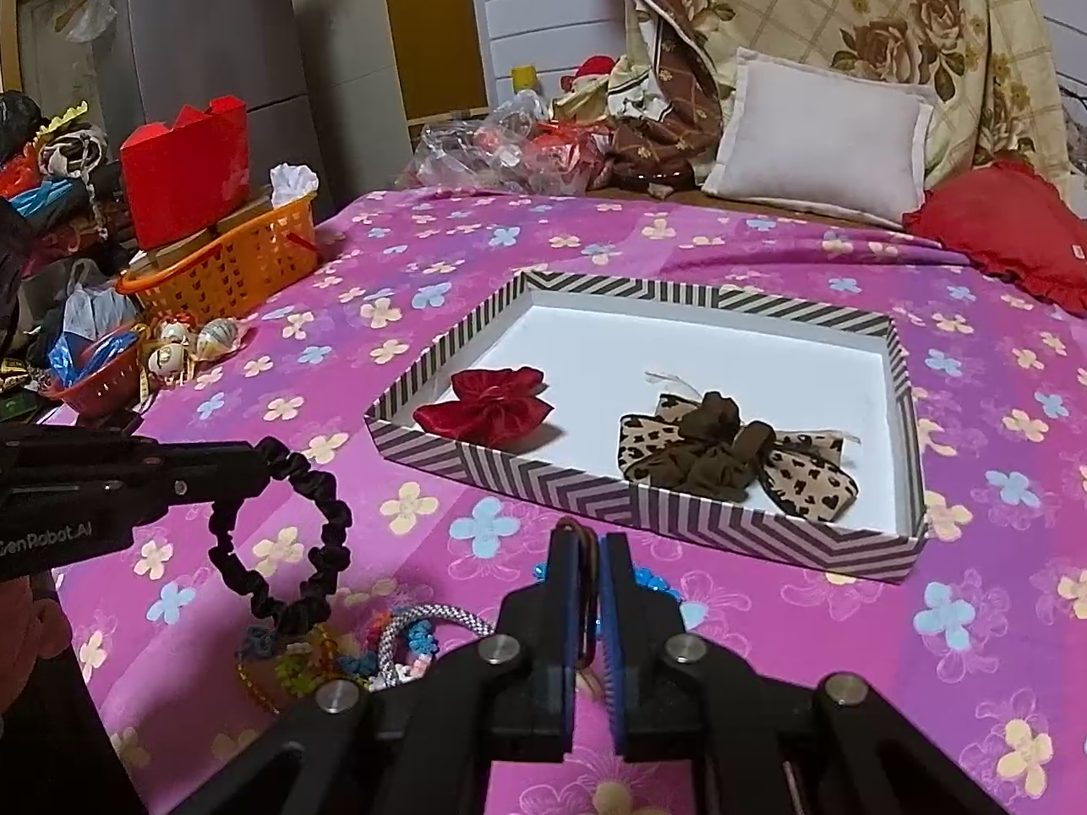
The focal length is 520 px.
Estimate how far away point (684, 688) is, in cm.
7.1
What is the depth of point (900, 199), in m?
0.695
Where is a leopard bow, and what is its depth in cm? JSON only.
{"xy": [732, 456], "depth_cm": 26.0}
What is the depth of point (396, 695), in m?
0.069
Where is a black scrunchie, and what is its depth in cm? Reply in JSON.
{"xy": [297, 536], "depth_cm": 28.0}
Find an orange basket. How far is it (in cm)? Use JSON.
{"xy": [221, 265], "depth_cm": 54.0}
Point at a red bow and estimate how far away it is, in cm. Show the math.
Pixel: (484, 405)
Edge pixels: (412, 412), (552, 406)
Apparent size = √((552 − 412)² + (412 − 406)²) = 140 px
Real size ≈ 8.7 cm
Depth = focal length × real size ÷ apparent size = 520 × 8.7 ÷ 140 = 32.3 cm
